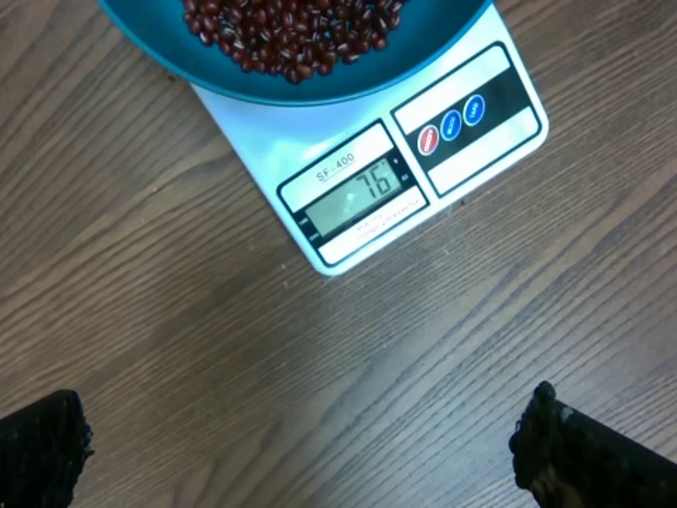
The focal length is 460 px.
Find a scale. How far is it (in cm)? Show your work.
Location: (363, 162)
Endpoints: (259, 186), (507, 28)
Size in the image = sqrt((507 - 259)**2 + (186 - 28)**2) = 294 px
Physical size ~ 15.3 cm
Depth = focal length * physical size / size in the image = 460 * 15.3 / 294 = 23.9 cm
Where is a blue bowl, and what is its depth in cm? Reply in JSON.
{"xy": [436, 21], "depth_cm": 19.1}
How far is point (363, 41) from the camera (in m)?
0.212
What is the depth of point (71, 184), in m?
0.268
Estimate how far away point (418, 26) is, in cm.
20.2
